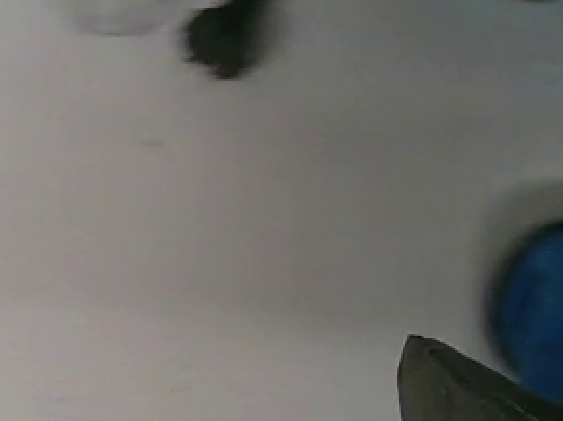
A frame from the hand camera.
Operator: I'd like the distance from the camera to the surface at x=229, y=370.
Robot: Close to 0.287 m.
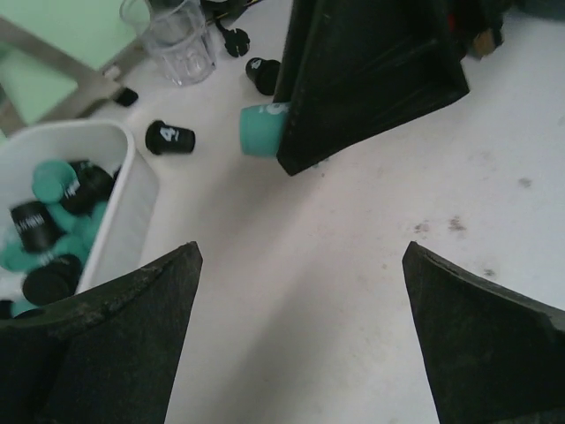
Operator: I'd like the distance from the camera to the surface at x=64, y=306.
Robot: Close to 0.080 m.
